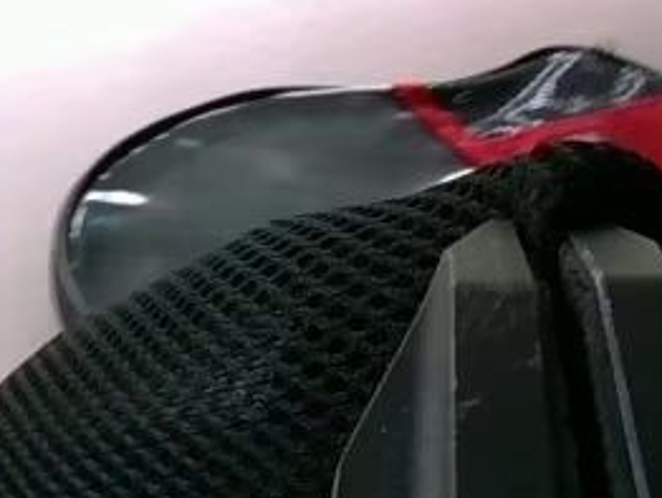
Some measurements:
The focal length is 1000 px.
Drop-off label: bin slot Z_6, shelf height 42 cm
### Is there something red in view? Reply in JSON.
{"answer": "yes"}

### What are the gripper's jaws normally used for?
They are used for grasping and holding objects.

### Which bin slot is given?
The bin slot given is Z_6.

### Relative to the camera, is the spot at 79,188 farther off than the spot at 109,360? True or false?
True

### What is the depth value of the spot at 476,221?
About 4.1 inches

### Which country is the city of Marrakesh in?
Morocco

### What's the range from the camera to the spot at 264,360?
About 4.3 inches

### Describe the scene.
A close-up shows black mesh fabric beside the dark jaws of a gripper. Behind the mesh is a smooth, shiny grey piece with a dark rim, next to red trim and a glossy black section. The background is a plain pale surface.

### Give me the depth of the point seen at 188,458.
About 4.2 inches

